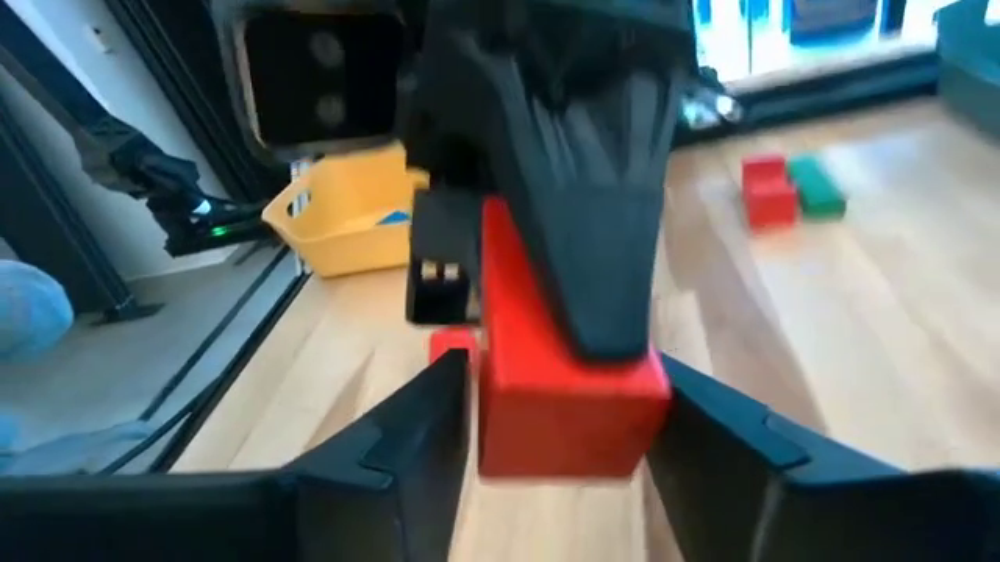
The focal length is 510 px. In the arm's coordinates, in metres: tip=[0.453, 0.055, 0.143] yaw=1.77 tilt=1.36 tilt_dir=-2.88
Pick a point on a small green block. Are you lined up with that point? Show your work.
Small green block: pixel (821, 197)
Spot straight below the gripper: (559, 368)
Error right in the picture ≈ 0.180 m
Error up in the picture ≈ 0.252 m
Picture right, in the arm's axes = (cos(yaw), sin(yaw)) = (cos(1.77), sin(1.77)) = (-0.198, 0.980)
Picture up, in the arm's axes = (-sin(yaw), cos(yaw)) = (-0.980, -0.198)
Move = error right × picture right + error up × picture up = 0.180 × (-0.198, 0.980) + 0.252 × (-0.980, -0.198) = (-0.283, 0.127) m
New position = tip + move = (0.453, 0.055) + (-0.283, 0.127) = (0.170, 0.182) m
Distance to move = √((-0.283)² + 0.127²) = 0.310 m
Lined up (within 0.02 m)? 0.310 ≥ 0.02, so no
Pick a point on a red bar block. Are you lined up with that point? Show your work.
Red bar block: pixel (769, 197)
Spot straight below the gripper: (559, 368)
Error right in the picture ≈ 0.145 m
Error up in the picture ≈ 0.252 m
Picture right, in the arm's axes = (cos(yaw), sin(yaw)) = (cos(1.77), sin(1.77)) = (-0.198, 0.980)
Picture up, in the arm's axes = (-sin(yaw), cos(yaw)) = (-0.980, -0.198)
Move = error right × picture right + error up × picture up = 0.145 × (-0.198, 0.980) + 0.252 × (-0.980, -0.198) = (-0.276, 0.092) m
New position = tip + move = (0.453, 0.055) + (-0.276, 0.092) = (0.177, 0.147) m
Distance to move = √((-0.276)² + 0.092²) = 0.291 m
Lined up (within 0.02 m)? 0.291 ≥ 0.02, so no
